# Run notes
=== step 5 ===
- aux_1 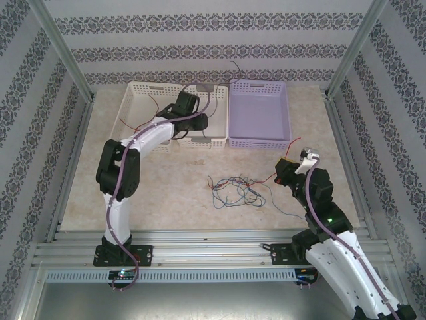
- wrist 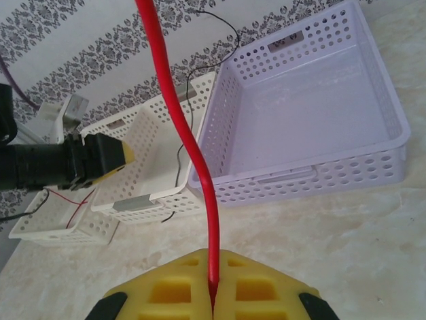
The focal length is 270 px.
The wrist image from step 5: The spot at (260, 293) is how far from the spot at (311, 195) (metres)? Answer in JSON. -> {"result_m": 0.296}
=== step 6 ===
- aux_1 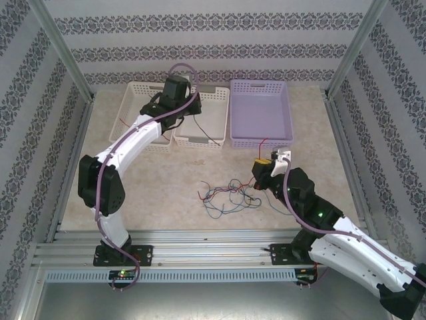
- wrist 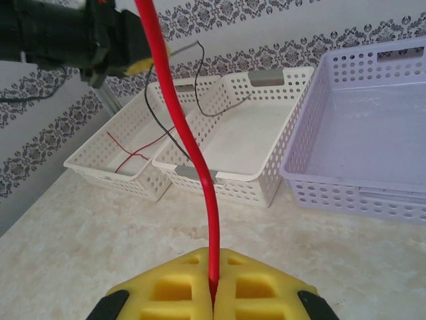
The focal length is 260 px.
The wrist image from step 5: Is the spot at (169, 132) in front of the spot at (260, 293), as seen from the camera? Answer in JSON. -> {"result": false}
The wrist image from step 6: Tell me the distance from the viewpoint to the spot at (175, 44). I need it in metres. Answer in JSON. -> {"result_m": 0.681}
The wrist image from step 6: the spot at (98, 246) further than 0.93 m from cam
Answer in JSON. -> {"result": false}
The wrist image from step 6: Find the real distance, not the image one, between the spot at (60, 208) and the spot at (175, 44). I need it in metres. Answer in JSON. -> {"result_m": 0.494}
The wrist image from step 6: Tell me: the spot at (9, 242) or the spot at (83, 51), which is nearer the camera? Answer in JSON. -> {"result": "spot at (83, 51)"}
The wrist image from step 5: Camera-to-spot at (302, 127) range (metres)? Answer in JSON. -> {"result_m": 0.429}
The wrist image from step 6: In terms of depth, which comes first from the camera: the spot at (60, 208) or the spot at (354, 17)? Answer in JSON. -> {"result": "spot at (354, 17)"}
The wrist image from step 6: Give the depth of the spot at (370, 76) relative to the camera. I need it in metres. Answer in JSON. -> {"result_m": 0.500}
